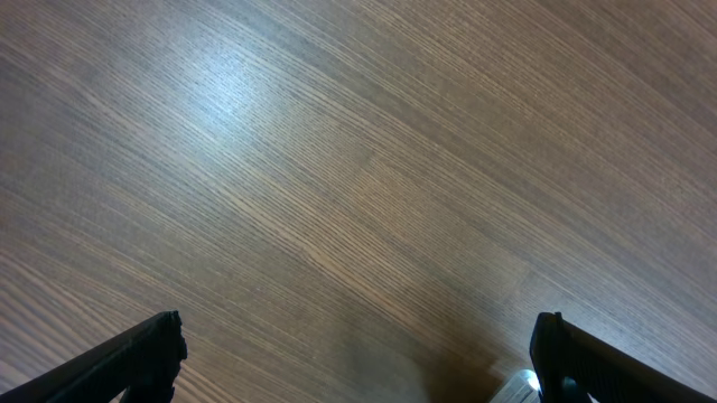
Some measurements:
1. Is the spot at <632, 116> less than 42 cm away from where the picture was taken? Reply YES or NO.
YES
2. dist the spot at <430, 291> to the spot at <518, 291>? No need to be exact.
approx. 8 cm
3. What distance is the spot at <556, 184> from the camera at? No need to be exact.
approx. 30 cm
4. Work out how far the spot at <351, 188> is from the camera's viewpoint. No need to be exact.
approx. 29 cm
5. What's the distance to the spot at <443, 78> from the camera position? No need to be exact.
approx. 29 cm
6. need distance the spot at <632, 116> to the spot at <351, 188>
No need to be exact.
approx. 25 cm
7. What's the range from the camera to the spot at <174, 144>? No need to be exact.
approx. 28 cm
